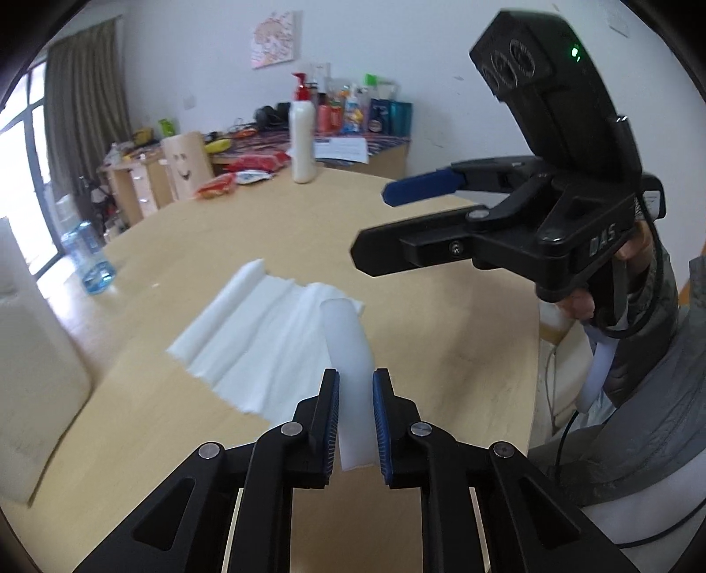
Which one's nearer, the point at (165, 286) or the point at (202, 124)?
point at (165, 286)
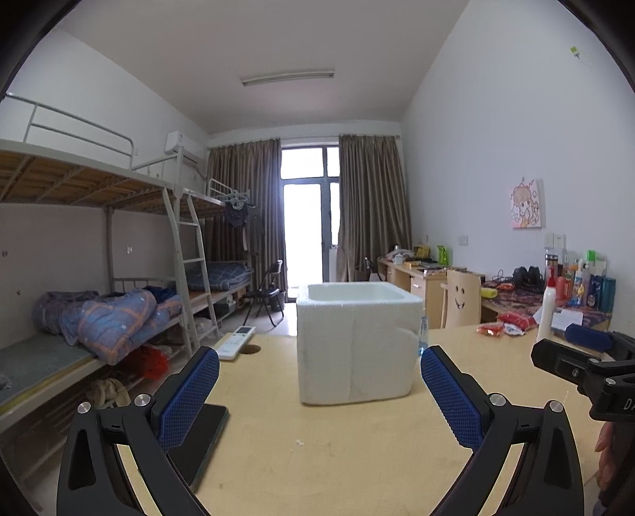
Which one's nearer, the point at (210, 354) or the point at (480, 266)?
point at (210, 354)
